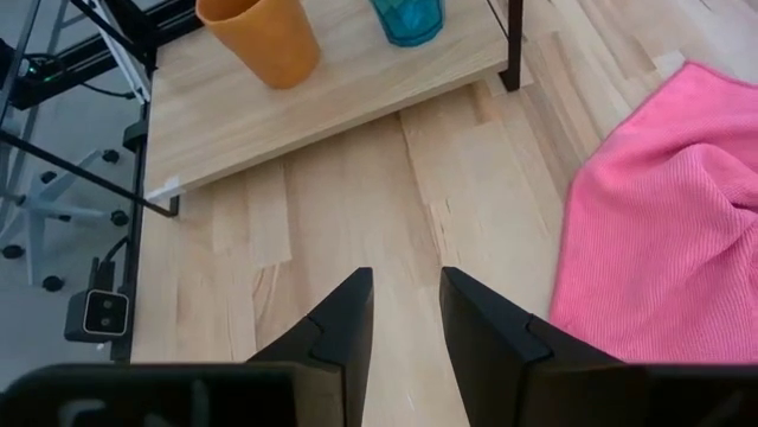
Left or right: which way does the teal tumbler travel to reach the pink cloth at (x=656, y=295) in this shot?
right
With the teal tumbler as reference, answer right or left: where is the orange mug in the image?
left
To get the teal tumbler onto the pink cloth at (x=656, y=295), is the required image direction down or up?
down
